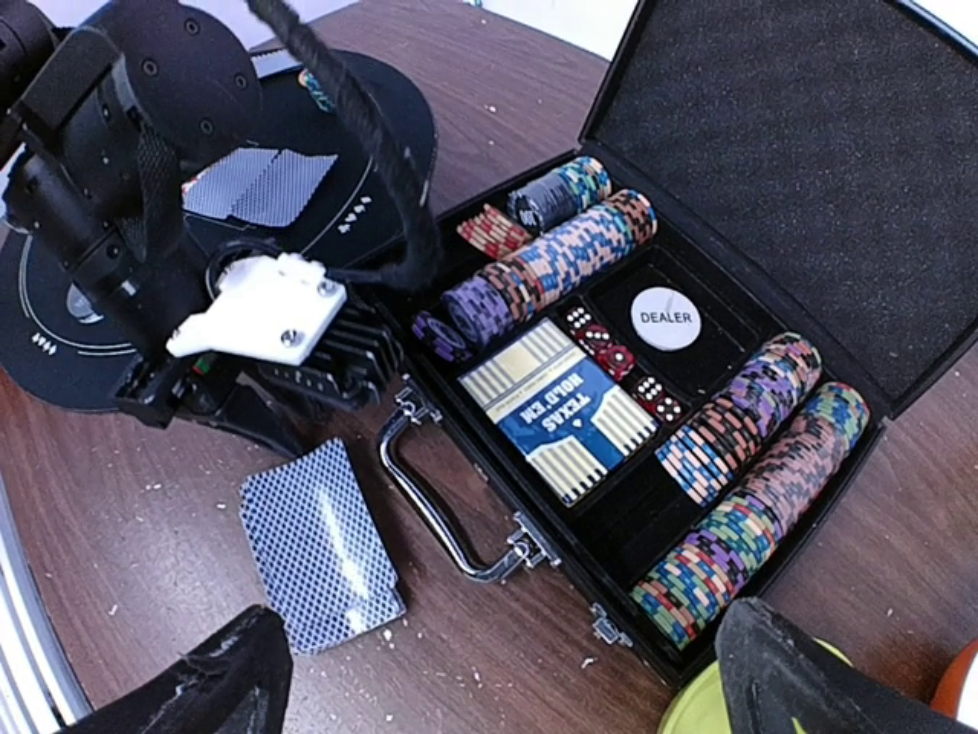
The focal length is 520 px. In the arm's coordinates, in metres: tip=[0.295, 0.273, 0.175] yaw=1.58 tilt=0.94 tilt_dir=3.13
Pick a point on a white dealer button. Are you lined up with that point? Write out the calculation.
White dealer button: pixel (663, 317)
Where the gripper would land if lowered vertically: (497, 640)
Error right in the picture: about 0.109 m
Error up in the picture: about 0.187 m
Picture right, in the arm's axes = (cos(yaw), sin(yaw)) = (cos(1.58), sin(1.58)) = (-0.009, 1.000)
Picture up, in the arm's axes = (-sin(yaw), cos(yaw)) = (-1.000, -0.009)
Move = error right * picture right + error up * picture up = 0.109 * (-0.009, 1.000) + 0.187 * (-1.000, -0.009) = (-0.188, 0.107) m
New position = tip + move = (0.295, 0.273) + (-0.188, 0.107) = (0.107, 0.380) m
Length of the move = sqrt((-0.188)^2 + 0.107^2) = 0.216 m
Lined up (within 0.02 m)? 0.216 >= 0.02, so no
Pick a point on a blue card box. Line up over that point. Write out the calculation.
Blue card box: pixel (558, 405)
Where the gripper would land if lowered vertically: (497, 640)
Error right in the picture: about 0.033 m
Error up in the picture: about 0.118 m
Picture right, in the arm's axes = (cos(yaw), sin(yaw)) = (cos(1.58), sin(1.58)) = (-0.009, 1.000)
Picture up, in the arm's axes = (-sin(yaw), cos(yaw)) = (-1.000, -0.009)
Move = error right * picture right + error up * picture up = 0.033 * (-0.009, 1.000) + 0.118 * (-1.000, -0.009) = (-0.118, 0.032) m
New position = tip + move = (0.295, 0.273) + (-0.118, 0.032) = (0.177, 0.305) m
Length of the move = sqrt((-0.118)^2 + 0.032^2) = 0.122 m
Lined up already (within 0.02 m)? 0.122 >= 0.02, so no
